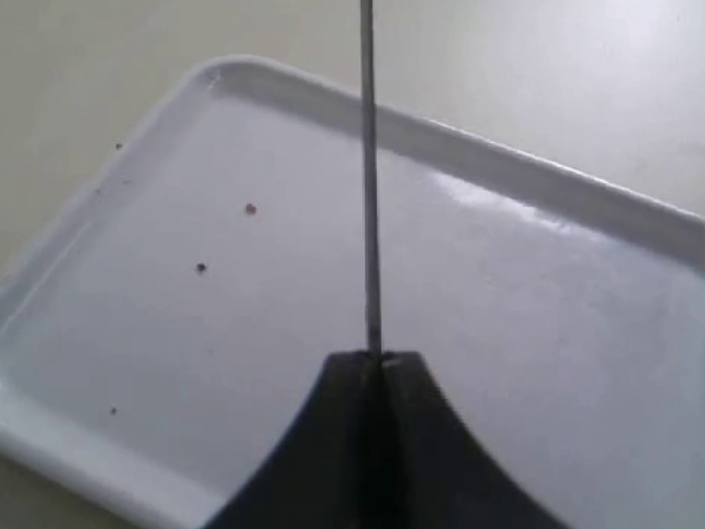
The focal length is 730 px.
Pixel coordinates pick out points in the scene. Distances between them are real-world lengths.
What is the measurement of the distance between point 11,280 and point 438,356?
0.503ft

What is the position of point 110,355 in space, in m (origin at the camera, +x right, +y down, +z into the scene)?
(-0.083, 0.031, 0.256)

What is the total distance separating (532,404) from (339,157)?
0.423ft

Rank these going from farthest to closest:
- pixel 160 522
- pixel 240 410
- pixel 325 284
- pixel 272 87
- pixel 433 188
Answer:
1. pixel 272 87
2. pixel 433 188
3. pixel 325 284
4. pixel 240 410
5. pixel 160 522

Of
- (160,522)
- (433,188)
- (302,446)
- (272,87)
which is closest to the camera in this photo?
(302,446)

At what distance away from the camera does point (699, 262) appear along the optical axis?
0.965 ft

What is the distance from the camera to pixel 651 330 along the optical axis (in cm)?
27.8

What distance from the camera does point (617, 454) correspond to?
25.1 centimetres

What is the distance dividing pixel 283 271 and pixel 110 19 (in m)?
0.169

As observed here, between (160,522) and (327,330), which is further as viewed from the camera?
(327,330)

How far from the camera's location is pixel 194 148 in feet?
1.011

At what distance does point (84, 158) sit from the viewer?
30.4 cm

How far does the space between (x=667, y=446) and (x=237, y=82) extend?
0.229 meters

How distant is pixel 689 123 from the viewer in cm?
34.2

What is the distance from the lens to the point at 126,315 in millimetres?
265

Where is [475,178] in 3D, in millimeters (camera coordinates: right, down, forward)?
(53, -37, 311)

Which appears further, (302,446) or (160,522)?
(160,522)

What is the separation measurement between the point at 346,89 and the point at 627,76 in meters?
0.144

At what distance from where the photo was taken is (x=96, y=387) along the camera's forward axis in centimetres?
25.0

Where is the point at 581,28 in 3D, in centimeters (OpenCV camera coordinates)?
(12.0, -12.4, 37.4)

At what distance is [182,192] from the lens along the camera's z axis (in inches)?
11.63

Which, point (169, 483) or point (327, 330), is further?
point (327, 330)

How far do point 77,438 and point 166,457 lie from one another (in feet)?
0.093
